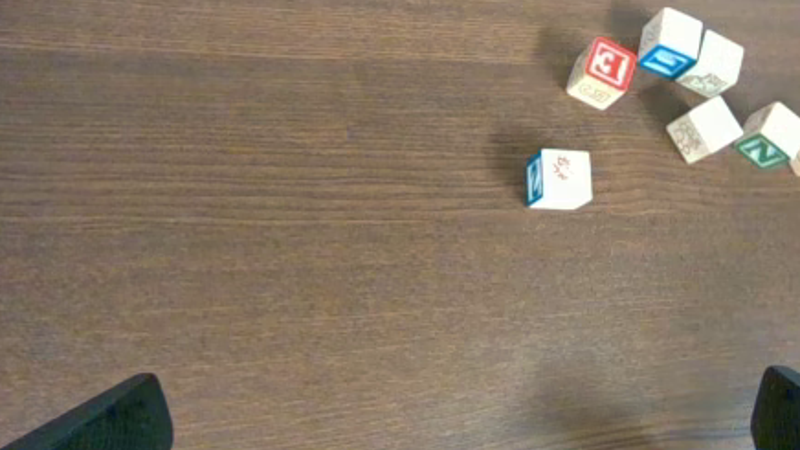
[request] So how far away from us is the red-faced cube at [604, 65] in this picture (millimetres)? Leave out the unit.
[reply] 382
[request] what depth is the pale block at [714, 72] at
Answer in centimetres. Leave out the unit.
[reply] 40.4
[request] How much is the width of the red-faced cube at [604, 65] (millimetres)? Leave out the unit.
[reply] 38
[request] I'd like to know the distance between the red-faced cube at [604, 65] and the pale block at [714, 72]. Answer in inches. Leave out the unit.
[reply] 3.3
